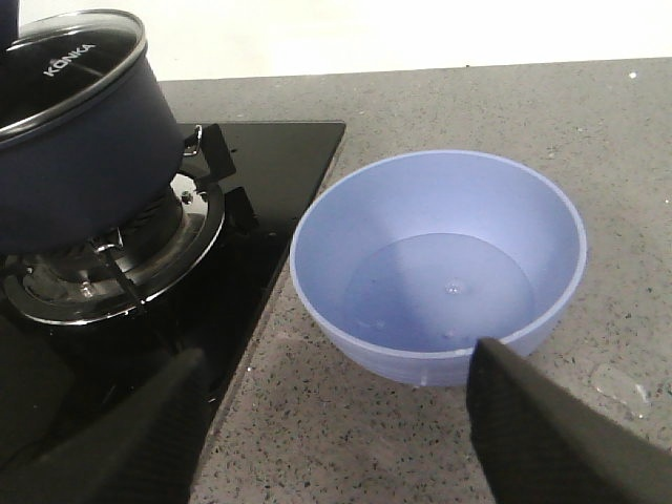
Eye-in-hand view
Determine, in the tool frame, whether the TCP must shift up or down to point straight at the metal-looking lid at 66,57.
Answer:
up
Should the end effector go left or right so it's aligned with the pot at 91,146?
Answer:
left
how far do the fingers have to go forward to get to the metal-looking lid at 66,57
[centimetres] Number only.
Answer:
22.6
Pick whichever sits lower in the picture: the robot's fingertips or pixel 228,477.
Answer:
pixel 228,477
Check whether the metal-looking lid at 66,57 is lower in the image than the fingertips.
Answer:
no
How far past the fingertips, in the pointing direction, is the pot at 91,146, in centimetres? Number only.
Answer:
19.7
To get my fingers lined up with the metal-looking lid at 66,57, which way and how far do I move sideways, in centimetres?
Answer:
left 15.8
